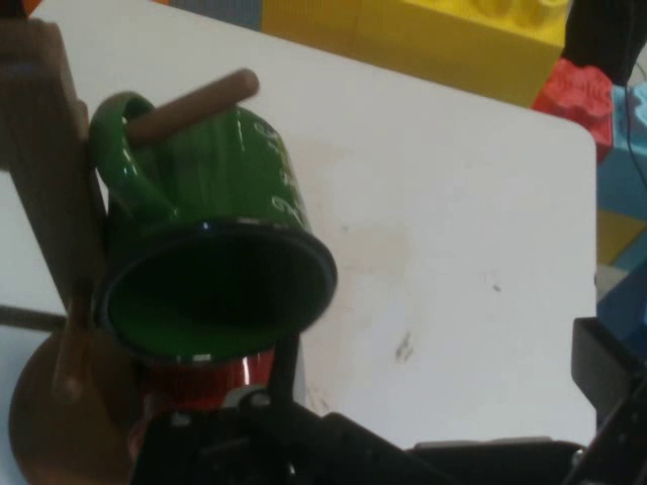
Operator: How far does the camera sit from the red mug at [207, 384], in cm?
Robot: 31.1
Operator: Give an estimate of the distance between the green mug at [213, 274] and the red mug at [207, 384]. Answer in cm.
Robot: 7.1
Operator: Give me the range from the camera to pixel [450, 322]. Answer in cm.
Robot: 50.9
Operator: how far pixel [529, 192] from pixel [15, 246]
Answer in cm.
Robot: 46.6
